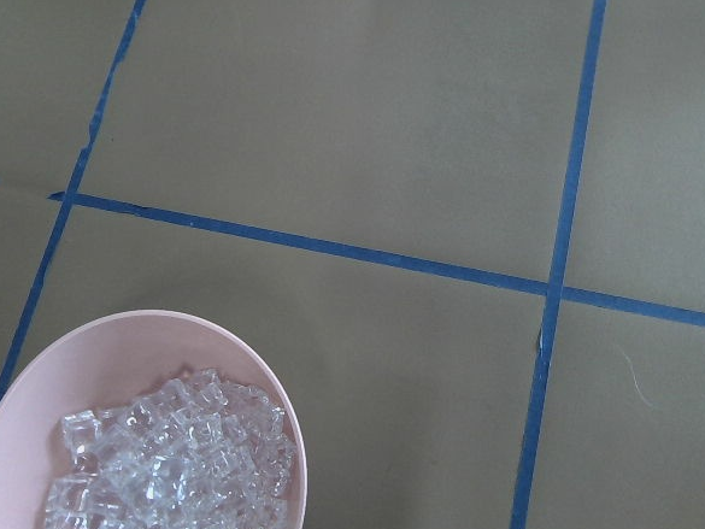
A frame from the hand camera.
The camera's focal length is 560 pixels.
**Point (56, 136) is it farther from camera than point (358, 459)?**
Yes

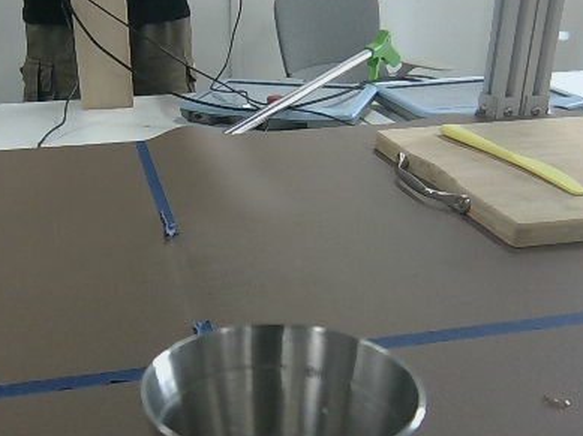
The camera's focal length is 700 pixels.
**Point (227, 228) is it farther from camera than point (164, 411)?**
Yes

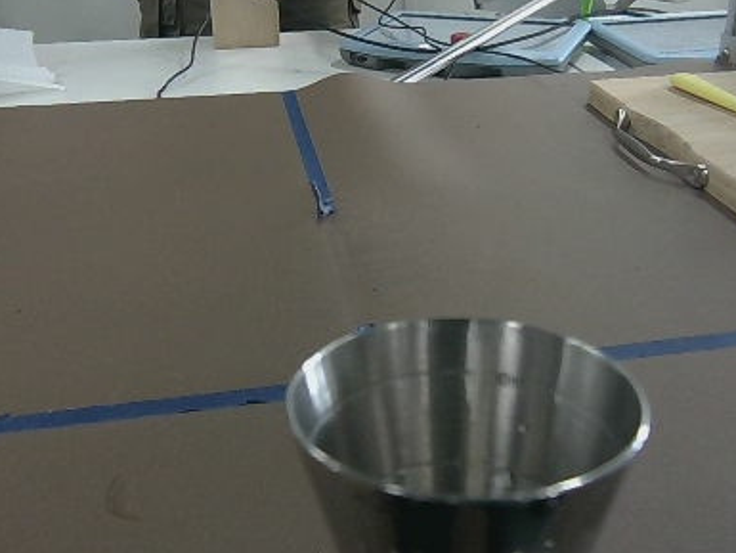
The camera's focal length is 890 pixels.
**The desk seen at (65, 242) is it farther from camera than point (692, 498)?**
Yes

